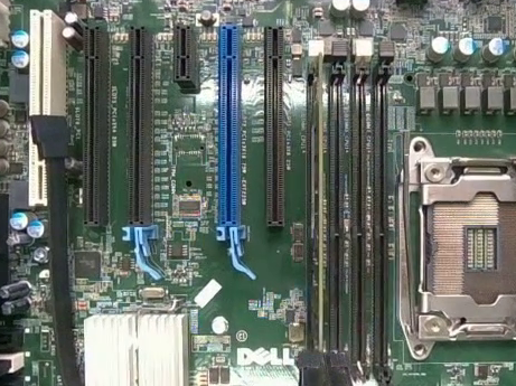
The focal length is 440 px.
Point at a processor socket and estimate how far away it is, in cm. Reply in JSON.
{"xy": [485, 215], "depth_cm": 20.4}
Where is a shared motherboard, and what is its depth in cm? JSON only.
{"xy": [353, 242], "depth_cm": 20.4}
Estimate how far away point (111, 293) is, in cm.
20.5
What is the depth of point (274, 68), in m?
0.203
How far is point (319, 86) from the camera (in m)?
0.200
